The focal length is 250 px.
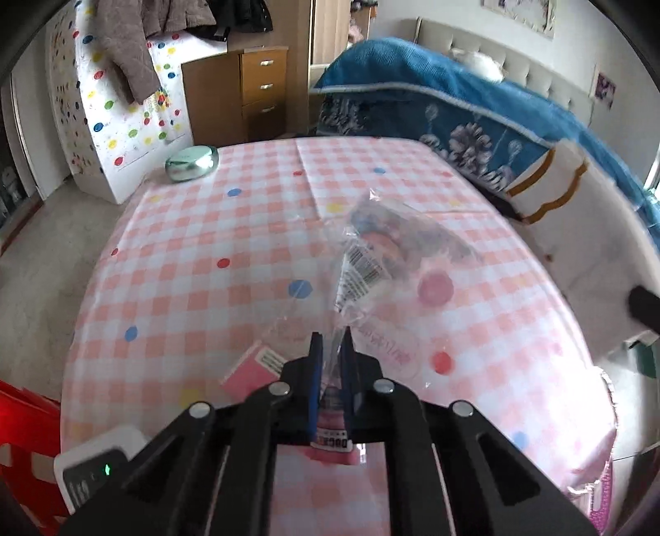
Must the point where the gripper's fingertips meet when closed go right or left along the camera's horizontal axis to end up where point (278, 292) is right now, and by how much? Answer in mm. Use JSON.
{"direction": "left", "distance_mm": 31}

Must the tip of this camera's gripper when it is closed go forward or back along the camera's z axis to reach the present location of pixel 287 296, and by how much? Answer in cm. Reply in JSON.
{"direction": "forward", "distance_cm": 2.3}

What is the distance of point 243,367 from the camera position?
0.122 metres

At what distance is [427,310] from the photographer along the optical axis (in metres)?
0.153

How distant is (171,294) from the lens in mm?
148

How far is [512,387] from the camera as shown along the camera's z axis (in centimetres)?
11.8

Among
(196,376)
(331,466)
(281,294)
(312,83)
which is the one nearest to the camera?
(331,466)

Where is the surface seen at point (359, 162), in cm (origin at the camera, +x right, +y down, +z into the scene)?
(3.7, -13.8, 27.9)

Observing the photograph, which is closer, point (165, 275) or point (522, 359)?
point (522, 359)

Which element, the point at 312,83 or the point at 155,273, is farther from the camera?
the point at 312,83

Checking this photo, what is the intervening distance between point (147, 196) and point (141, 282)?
0.141 m

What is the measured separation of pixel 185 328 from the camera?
134 millimetres

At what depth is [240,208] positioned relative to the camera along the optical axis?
20.9 centimetres

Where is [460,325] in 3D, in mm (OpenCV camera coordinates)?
(84, 30, 146)

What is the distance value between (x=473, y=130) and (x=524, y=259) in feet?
1.096

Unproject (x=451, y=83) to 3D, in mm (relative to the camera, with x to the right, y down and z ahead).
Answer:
(210, -334, 300)

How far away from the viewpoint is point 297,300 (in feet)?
0.498

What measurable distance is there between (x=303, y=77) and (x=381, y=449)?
155.9 cm

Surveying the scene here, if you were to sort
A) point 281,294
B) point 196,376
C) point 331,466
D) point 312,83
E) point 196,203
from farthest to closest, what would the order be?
point 312,83
point 196,203
point 281,294
point 196,376
point 331,466

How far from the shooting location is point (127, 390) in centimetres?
10.3

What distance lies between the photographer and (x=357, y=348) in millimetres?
134

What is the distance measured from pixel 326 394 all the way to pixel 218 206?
187mm

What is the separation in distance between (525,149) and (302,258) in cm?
49.4

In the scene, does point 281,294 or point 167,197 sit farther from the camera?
point 167,197

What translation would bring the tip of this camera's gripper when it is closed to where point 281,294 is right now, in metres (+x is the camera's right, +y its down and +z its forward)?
(-0.029, -0.025, 0.024)

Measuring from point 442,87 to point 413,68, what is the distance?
0.192 ft

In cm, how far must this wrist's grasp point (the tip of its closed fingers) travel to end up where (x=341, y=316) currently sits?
1.7
